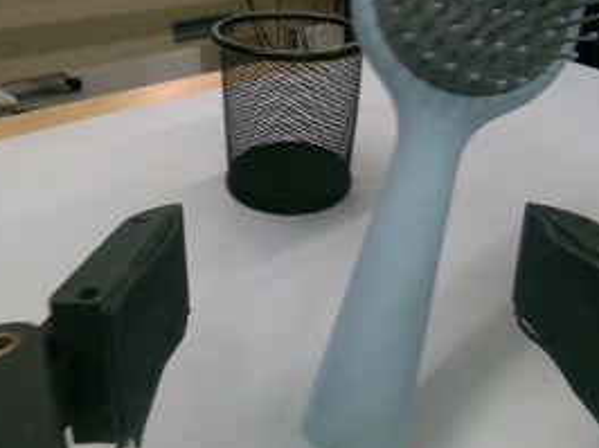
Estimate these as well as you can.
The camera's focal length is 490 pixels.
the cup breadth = 7.5 centimetres
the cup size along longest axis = 12.3 centimetres
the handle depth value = 14.4 centimetres
